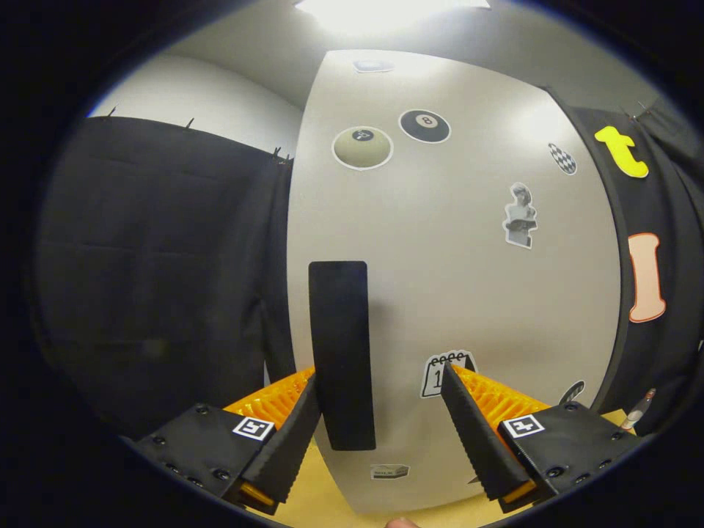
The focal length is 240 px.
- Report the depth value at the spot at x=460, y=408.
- Maybe 92 millimetres.
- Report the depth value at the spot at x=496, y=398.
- Maybe 82 millimetres.
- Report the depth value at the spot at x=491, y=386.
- Maybe 93 millimetres.
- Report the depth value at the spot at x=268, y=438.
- Maybe 61 millimetres.
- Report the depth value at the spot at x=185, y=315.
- Maybe 650 millimetres.
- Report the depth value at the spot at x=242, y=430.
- Maybe 60 millimetres.
